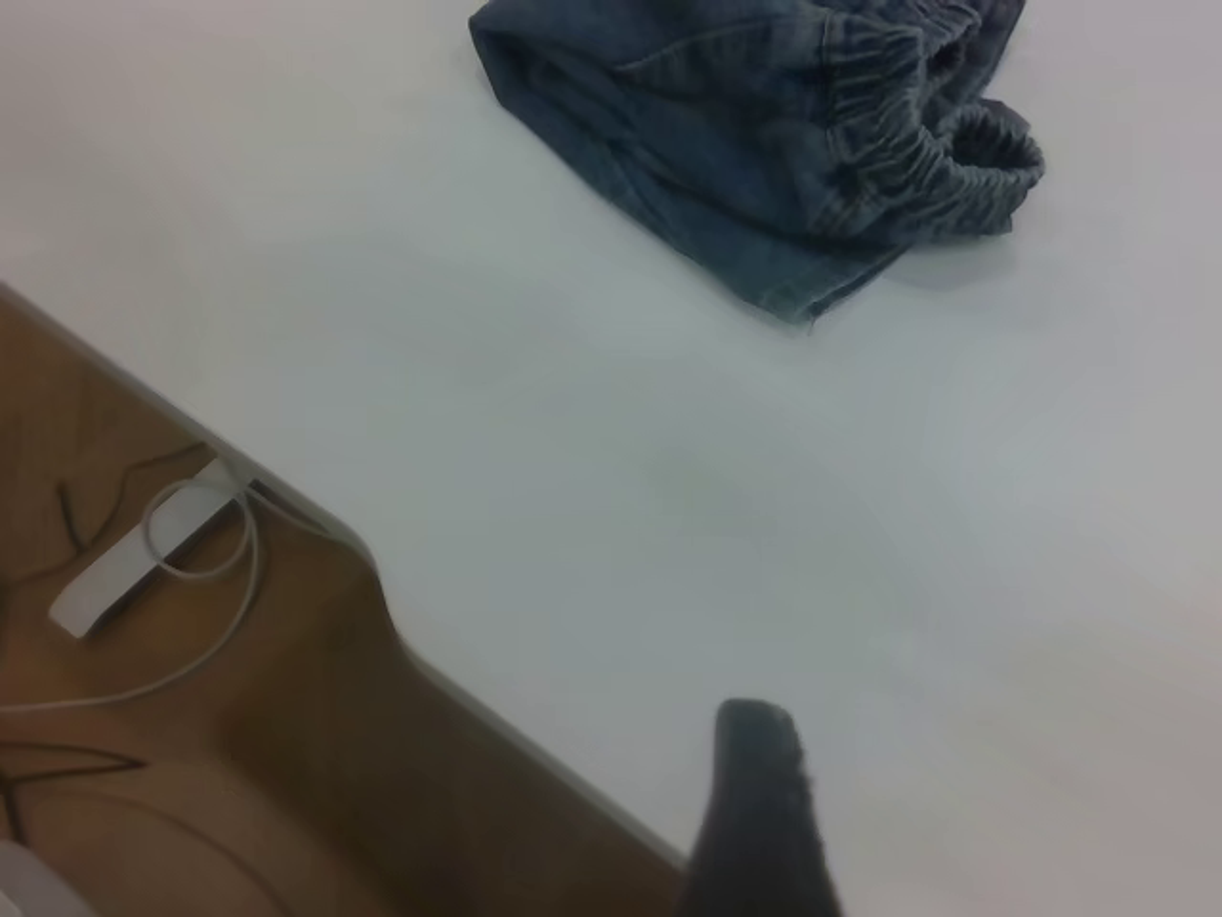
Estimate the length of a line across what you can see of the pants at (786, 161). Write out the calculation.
Actual size ≈ 22.5 cm
Endpoints: (564, 161), (1043, 161)
Size in the image = 1043 - 564 = 479 px
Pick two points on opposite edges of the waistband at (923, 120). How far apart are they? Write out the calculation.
Actual size ≈ 8.3 cm
Endpoints: (829, 116), (1023, 126)
Size in the image = √((1023 - 829)² + (126 - 116)²) = 194 px
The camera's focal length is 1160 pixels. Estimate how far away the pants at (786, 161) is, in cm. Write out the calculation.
Depth = focal length · actual size / size in the image = 1160 · 22.5 / 479 = 54.5 cm
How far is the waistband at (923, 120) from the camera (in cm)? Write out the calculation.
Depth = focal length · actual size / size in the image = 1160 · 8.3 / 194 = 49.6 cm
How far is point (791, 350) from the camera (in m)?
0.520
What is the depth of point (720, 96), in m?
0.548
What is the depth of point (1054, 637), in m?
0.446
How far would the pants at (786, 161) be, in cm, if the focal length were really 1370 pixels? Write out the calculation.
Depth = focal length · actual size / size in the image = 1370 · 22.5 / 479 = 64.4 cm
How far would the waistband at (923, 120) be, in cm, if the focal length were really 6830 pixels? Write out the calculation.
Depth = focal length · actual size / size in the image = 6830 · 8.3 / 194 = 292.2 cm
